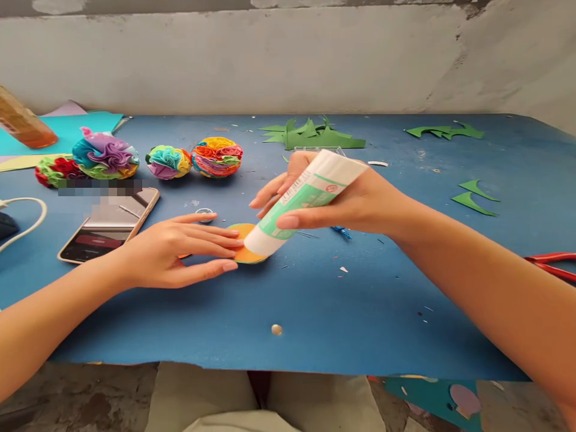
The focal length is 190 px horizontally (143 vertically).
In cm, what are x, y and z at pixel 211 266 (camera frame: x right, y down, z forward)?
(-6.4, 5.7, 15.2)

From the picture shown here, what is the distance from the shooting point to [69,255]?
6.61 inches

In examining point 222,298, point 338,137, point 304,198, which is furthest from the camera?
point 338,137

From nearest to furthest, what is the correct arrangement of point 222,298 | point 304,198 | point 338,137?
point 304,198 → point 222,298 → point 338,137

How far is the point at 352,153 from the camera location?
0.42 metres

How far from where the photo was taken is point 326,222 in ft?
0.43

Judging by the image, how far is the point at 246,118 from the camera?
44.7 cm

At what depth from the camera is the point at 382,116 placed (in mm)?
554

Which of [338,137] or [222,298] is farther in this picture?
[338,137]

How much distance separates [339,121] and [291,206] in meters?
0.48

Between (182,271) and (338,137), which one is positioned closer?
(182,271)

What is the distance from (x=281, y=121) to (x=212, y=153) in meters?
0.28

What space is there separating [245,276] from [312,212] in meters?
0.14

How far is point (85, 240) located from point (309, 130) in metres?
0.46

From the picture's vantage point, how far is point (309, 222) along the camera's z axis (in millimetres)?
127

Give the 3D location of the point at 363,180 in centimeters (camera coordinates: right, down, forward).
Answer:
(4.8, -3.2, 14.9)

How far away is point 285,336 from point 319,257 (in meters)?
0.11

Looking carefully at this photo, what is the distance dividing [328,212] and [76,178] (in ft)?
1.27

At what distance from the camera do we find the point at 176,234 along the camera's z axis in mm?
144

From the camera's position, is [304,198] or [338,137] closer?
[304,198]

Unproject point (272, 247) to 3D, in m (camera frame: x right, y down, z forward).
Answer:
(-0.013, 0.035, 0.164)

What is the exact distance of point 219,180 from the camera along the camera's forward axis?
0.31m

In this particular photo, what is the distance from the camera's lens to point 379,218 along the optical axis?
0.15 meters
